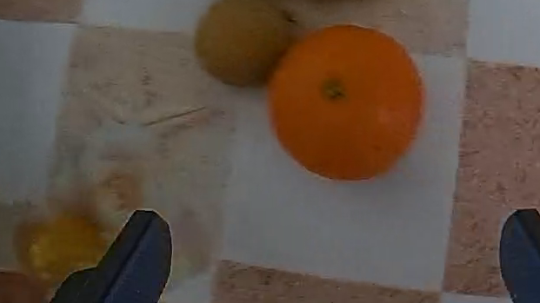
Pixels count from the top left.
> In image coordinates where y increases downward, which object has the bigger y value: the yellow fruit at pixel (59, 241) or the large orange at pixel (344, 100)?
The yellow fruit.
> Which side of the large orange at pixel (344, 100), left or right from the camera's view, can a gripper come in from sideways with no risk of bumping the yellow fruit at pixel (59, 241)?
Right.
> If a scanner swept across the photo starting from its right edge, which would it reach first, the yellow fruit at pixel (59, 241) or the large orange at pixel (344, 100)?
The large orange.
